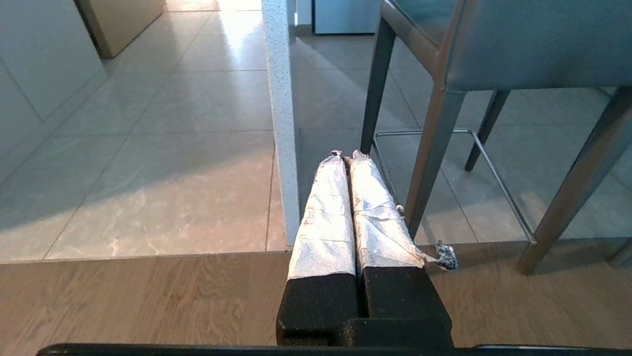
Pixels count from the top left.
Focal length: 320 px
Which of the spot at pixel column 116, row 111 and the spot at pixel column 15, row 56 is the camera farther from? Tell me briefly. the spot at pixel column 116, row 111
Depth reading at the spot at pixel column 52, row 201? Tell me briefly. About 998 mm.
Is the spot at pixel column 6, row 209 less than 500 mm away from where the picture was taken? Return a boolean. False
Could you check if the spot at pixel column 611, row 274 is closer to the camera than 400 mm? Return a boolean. False
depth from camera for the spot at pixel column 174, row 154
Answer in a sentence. The depth is 1171 mm.
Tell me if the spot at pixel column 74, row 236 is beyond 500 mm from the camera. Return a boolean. True
